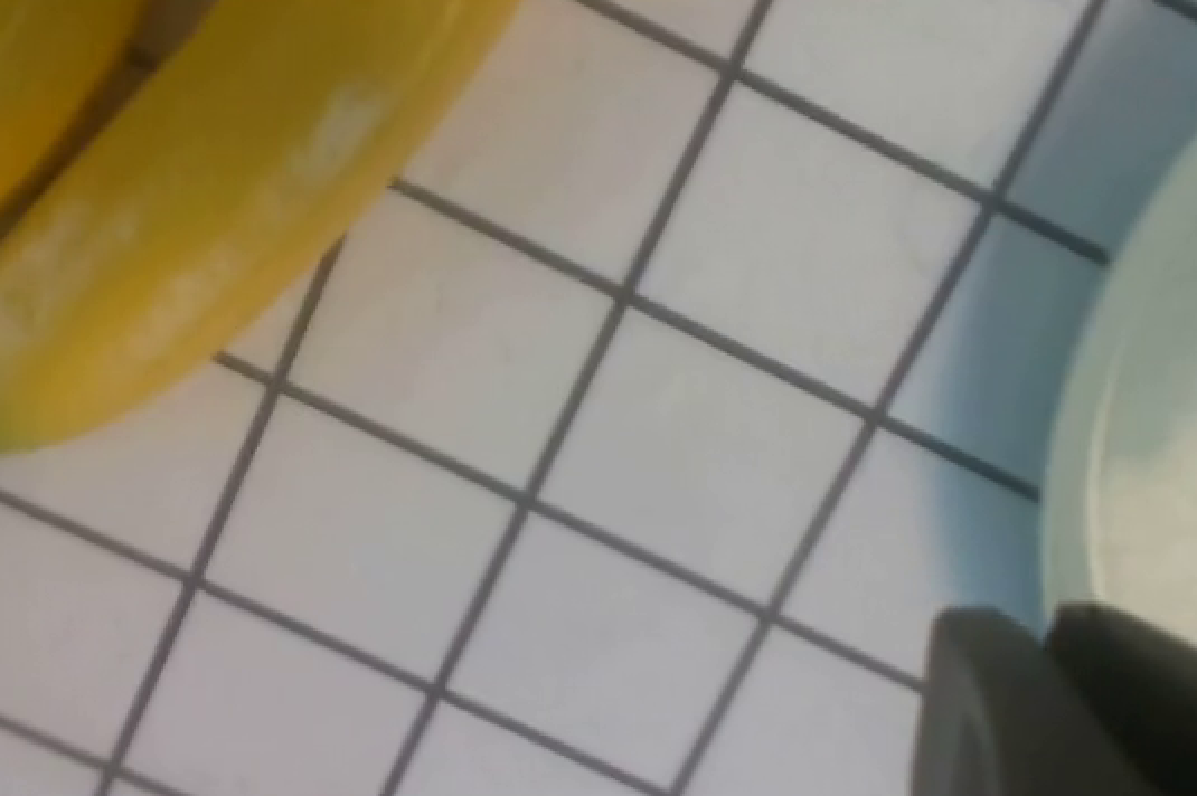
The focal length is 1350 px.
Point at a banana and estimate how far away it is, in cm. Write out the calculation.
Location: (361, 12)
Edge pixels: (146, 87), (333, 241)
Apparent size = √((333 − 146)² + (241 − 87)²) = 242 px
True size ≈ 3.7 cm
Depth = focal length × true size ÷ apparent size = 1350 × 3.7 ÷ 242 = 20.6 cm
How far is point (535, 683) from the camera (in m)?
0.266
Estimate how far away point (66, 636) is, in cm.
27.0
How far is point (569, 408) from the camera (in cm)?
25.7
